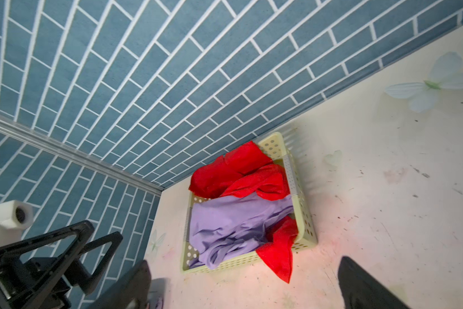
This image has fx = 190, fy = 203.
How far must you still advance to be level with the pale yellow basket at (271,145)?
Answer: 32.6 centimetres
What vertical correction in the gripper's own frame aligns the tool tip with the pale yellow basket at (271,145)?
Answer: down 7.7 centimetres
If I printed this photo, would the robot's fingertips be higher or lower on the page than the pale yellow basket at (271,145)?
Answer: lower
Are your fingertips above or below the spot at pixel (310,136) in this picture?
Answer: below
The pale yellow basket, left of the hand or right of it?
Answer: right
